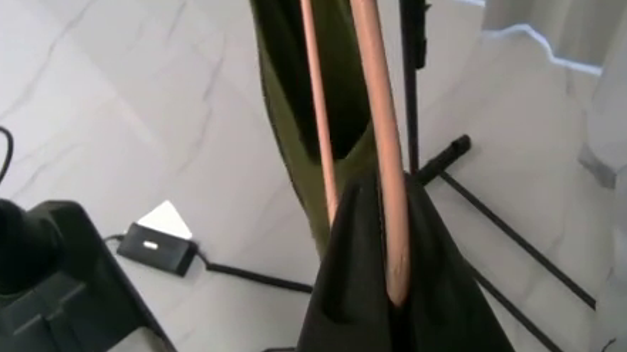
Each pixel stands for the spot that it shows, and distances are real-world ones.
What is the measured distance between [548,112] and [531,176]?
232mm

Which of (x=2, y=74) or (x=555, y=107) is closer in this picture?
(x=555, y=107)

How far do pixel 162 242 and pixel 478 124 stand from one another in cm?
95.8

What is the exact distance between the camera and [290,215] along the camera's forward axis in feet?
4.253

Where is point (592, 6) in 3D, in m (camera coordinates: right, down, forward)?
(0.756, -0.462, 1.205)

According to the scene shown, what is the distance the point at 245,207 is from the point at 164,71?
690 millimetres

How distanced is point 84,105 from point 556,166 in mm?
1564

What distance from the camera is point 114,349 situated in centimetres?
45.4

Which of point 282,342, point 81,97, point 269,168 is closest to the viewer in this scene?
point 282,342

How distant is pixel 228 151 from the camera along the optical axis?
4.787ft

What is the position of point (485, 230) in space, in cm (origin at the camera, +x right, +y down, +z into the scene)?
(44.4, 14.1, 115.6)

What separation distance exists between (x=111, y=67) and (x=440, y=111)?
1219 mm

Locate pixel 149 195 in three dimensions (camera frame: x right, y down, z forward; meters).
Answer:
(-0.495, 0.059, 1.419)

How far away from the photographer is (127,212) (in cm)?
140.0

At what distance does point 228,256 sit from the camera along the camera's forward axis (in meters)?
1.265

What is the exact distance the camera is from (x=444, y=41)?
1.528 metres

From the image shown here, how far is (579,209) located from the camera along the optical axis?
1136 mm

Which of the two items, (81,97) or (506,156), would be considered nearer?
(506,156)

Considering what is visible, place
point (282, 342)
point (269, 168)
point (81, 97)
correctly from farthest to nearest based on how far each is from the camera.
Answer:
point (81, 97) > point (269, 168) > point (282, 342)

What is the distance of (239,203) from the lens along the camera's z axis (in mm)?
1349

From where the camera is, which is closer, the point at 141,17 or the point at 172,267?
the point at 172,267

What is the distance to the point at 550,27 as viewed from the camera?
1.387 meters

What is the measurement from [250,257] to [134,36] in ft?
3.625
